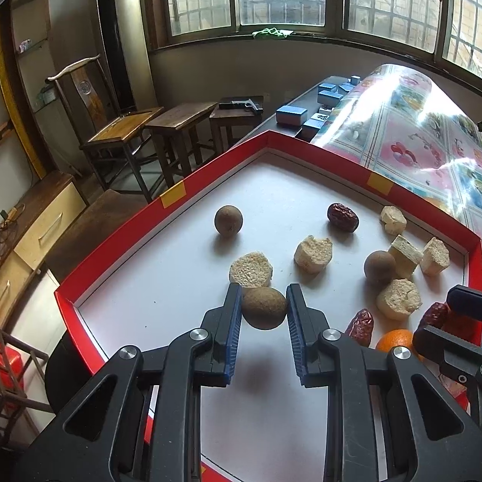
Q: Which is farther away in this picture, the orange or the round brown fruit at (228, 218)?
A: The round brown fruit.
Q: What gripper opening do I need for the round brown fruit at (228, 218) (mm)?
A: About 20 millimeters.
